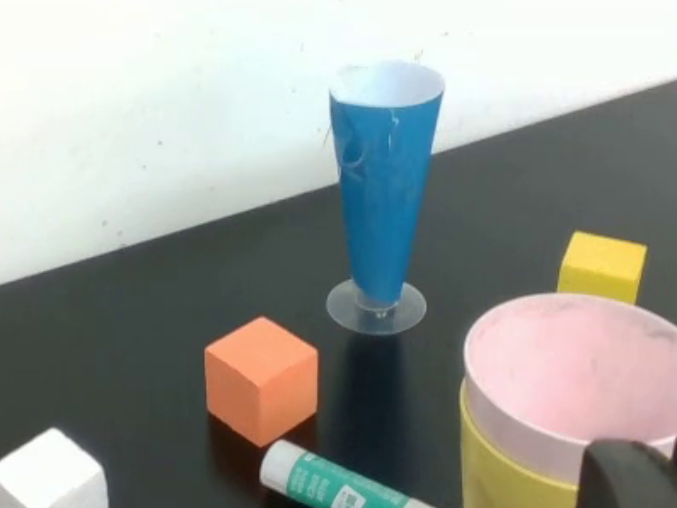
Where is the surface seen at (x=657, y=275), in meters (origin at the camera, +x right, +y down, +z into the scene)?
(0.178, 0.012, 0.601)

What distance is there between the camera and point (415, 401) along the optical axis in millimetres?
491

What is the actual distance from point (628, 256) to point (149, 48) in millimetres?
281

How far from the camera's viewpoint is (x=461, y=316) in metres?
0.56

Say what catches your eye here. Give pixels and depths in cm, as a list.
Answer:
- pink cup [587,377]: 37.2 cm

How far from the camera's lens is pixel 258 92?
636 mm

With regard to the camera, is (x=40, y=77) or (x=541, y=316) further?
(x=40, y=77)

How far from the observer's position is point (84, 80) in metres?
0.56

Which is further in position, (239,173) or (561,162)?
(561,162)

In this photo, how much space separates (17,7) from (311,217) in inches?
8.86

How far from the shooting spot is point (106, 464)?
0.45m

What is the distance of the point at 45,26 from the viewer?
53.7 cm

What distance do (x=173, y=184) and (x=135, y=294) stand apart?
0.284 ft

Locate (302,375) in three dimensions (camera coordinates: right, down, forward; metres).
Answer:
(-0.016, 0.054, 0.458)

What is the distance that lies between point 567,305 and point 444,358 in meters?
0.16

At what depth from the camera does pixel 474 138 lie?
771 millimetres

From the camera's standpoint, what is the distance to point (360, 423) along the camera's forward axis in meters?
0.48

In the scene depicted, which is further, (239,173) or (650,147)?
(650,147)
